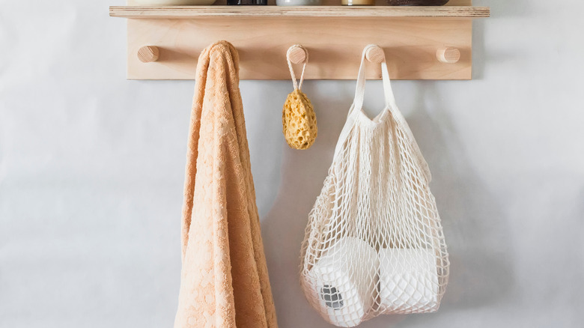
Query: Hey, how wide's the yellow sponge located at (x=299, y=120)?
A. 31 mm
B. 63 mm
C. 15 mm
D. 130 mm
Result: B
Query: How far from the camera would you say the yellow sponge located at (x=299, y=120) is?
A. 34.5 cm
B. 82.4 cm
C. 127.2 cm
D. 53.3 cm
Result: C
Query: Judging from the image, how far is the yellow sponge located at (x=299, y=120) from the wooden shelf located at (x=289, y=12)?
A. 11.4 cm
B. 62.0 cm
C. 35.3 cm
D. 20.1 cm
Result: D
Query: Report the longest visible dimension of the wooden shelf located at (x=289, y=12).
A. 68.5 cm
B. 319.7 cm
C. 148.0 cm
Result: A
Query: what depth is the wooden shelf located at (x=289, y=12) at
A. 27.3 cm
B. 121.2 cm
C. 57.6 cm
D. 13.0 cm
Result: B
